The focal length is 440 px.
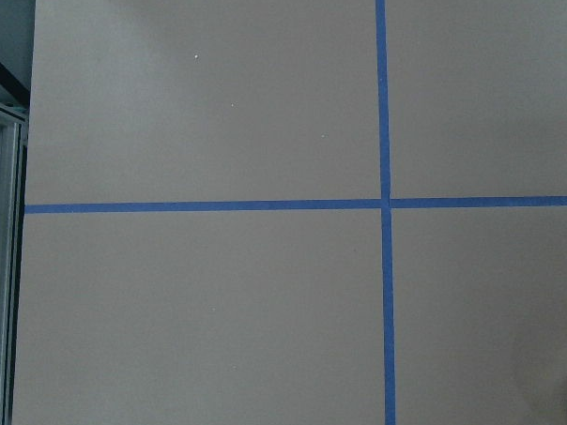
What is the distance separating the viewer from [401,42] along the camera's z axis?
0.47m

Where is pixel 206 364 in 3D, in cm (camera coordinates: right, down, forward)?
(-8.0, 15.8, 45.2)

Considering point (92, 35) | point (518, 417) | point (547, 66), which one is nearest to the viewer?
point (518, 417)

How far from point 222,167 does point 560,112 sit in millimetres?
351

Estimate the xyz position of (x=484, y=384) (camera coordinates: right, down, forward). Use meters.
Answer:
(0.195, 0.166, 0.420)

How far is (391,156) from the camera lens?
455mm

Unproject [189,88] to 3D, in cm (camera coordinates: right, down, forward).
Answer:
(-10.5, -13.8, 48.9)

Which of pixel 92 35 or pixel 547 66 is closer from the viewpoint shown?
pixel 547 66

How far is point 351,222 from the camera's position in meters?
0.45

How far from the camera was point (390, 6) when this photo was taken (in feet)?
1.55

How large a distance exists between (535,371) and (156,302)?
0.39 meters

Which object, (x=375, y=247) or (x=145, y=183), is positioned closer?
(x=375, y=247)

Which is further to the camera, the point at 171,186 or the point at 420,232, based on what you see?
the point at 171,186

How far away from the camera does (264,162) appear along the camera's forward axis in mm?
469

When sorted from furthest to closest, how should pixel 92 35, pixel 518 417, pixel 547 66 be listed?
pixel 92 35 > pixel 547 66 > pixel 518 417

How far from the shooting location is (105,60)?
0.50m

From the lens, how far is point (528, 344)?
0.42 metres

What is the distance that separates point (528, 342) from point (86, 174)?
493 mm

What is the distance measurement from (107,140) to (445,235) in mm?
380

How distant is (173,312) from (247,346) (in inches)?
3.42

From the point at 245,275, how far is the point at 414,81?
0.888ft

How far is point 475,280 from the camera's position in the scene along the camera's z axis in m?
0.43

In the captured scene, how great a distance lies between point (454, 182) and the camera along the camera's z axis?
0.44 m
